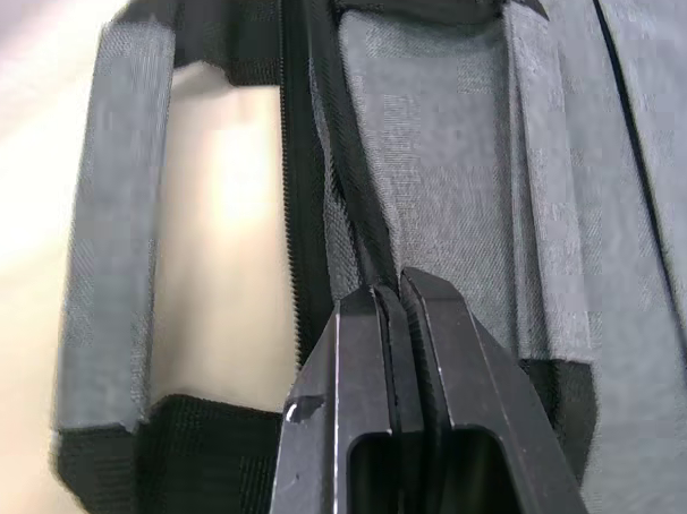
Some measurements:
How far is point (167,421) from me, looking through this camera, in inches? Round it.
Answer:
Close to 4 inches.
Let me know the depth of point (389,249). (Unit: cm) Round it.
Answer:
It's about 10 centimetres away.
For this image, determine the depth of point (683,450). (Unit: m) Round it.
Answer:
It's 0.11 metres away.
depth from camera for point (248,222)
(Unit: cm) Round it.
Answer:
Maybe 11 centimetres.
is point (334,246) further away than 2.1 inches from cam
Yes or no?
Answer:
yes
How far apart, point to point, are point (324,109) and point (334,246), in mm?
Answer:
~37 millimetres
